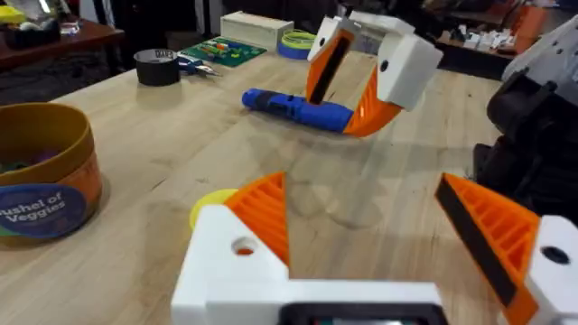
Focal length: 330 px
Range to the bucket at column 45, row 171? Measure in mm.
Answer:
Approx. 291 millimeters.
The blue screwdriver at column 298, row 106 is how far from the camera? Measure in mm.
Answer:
Approx. 557 millimeters.
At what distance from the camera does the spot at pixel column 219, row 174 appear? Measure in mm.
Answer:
Approx. 451 millimeters.
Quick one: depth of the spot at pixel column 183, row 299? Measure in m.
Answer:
Approx. 0.106 meters.
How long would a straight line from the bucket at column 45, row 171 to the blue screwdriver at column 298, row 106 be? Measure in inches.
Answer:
Approx. 14.5 inches.
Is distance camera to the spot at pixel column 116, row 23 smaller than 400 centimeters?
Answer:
Yes.
